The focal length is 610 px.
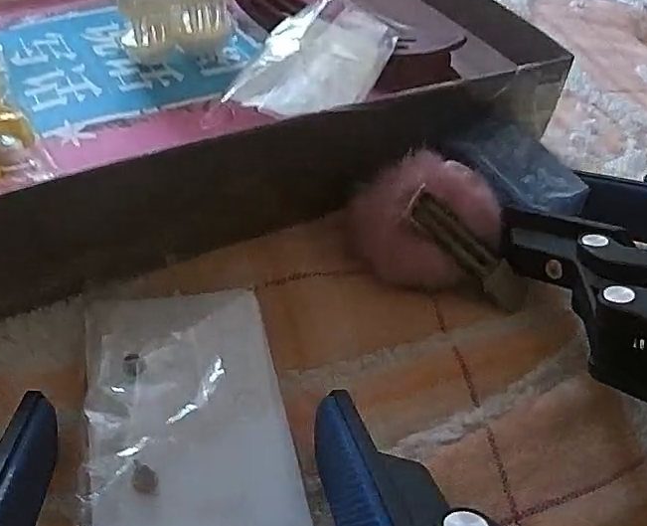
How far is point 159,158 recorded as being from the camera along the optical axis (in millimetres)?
125

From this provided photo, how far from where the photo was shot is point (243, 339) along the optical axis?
0.129 m

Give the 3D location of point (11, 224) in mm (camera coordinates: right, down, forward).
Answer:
(-63, -8, 114)

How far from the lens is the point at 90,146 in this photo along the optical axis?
177 mm

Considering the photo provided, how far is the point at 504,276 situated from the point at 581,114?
0.470 feet

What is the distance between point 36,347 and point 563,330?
13.6 cm

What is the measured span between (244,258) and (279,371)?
35 mm

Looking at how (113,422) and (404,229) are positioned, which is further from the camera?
(404,229)

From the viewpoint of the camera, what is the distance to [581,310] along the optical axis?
13.5 cm

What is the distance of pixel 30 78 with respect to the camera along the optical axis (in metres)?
0.197

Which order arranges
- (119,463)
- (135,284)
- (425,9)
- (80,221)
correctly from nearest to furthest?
(119,463)
(80,221)
(135,284)
(425,9)

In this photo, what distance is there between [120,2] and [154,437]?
15.8 centimetres

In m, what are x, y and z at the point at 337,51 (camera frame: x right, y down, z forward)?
(0.007, -0.074, 0.208)

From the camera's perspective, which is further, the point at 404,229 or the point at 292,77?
the point at 292,77

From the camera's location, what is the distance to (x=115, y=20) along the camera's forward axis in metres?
0.236

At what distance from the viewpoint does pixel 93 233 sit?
0.130m

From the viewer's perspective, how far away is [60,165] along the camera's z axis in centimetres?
16.9
